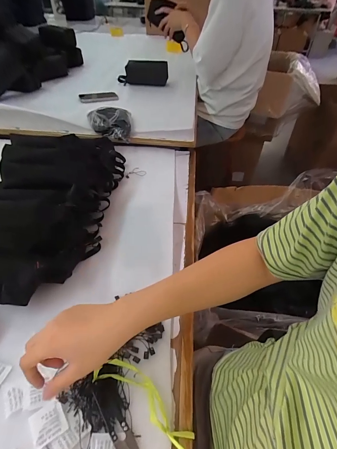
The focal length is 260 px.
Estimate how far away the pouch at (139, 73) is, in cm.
114.6
